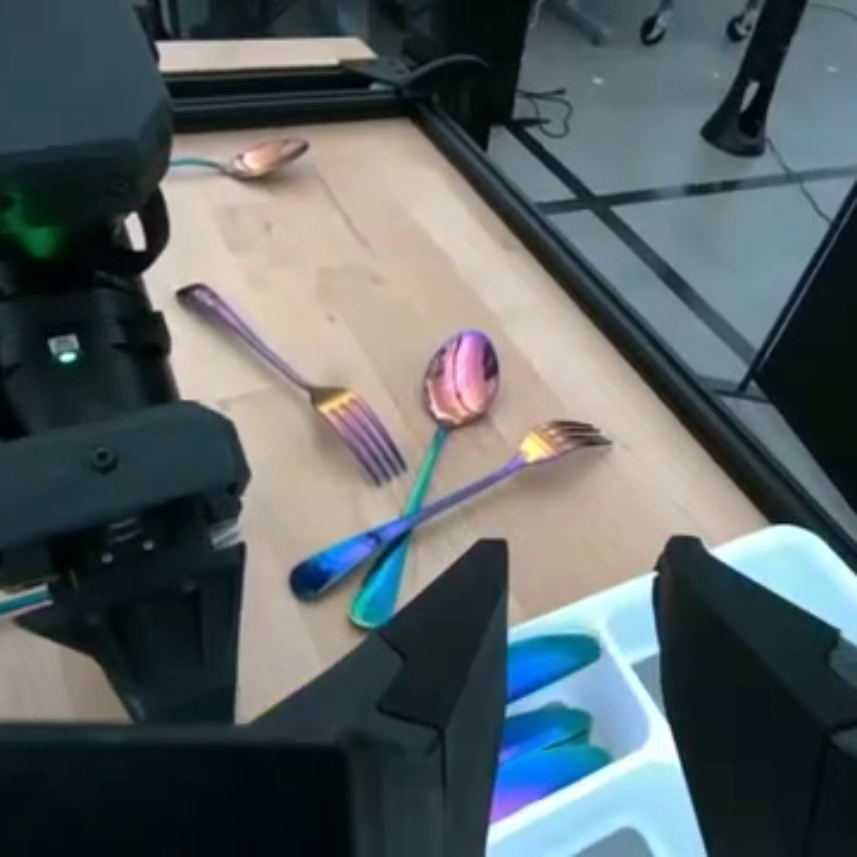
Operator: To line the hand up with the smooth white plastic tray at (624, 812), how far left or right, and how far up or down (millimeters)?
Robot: The move is 32 millimeters right and 179 millimeters down.
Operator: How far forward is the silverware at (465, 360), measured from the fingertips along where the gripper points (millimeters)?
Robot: The silverware at (465, 360): 336 millimeters.
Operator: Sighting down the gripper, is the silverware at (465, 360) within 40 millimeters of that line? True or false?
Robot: false
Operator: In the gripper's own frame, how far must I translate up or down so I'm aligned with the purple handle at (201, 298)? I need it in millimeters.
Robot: The gripper's vertical error to the purple handle at (201, 298), expressed in its own frame, is 35 millimeters down.
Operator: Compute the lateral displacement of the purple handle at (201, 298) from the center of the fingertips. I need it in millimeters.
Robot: Should be 202 millimeters left.
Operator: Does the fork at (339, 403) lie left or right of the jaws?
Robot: Left for the fork at (339, 403).
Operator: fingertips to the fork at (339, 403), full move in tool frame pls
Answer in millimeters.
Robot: The hand-frame displacement from the fingertips to the fork at (339, 403) is 105 millimeters left, 78 millimeters down and 304 millimeters forward.
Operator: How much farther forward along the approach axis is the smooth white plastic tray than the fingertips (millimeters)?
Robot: Roughly 124 millimeters ahead of the tips.
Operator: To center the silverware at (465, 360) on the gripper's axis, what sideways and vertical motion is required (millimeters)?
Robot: The in-plane displacement from the gripper axis to the silverware at (465, 360) amounts to 37 millimeters left and 63 millimeters down.
